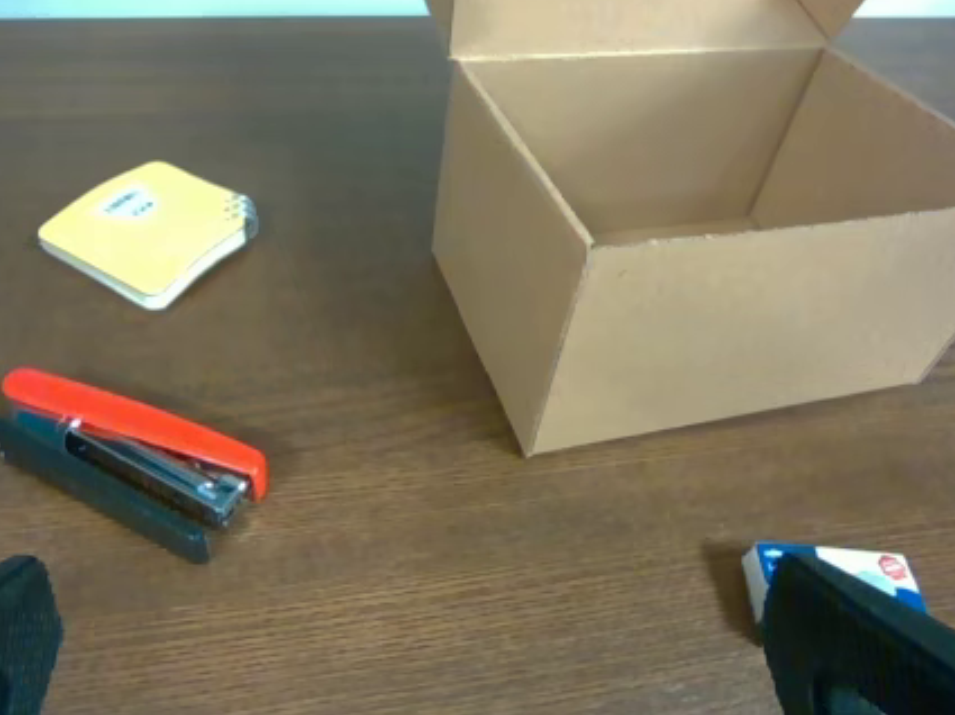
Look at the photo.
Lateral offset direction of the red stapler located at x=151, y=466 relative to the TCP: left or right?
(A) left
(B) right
A

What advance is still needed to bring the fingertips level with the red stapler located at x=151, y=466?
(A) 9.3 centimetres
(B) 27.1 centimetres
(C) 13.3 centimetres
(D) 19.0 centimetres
C

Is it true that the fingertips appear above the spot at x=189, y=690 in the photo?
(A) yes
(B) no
A

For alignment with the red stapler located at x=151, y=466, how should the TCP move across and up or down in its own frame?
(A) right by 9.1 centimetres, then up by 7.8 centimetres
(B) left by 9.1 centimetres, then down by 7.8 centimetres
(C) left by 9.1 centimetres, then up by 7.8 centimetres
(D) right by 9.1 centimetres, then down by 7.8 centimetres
B

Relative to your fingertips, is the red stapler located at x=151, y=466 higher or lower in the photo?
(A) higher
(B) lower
A

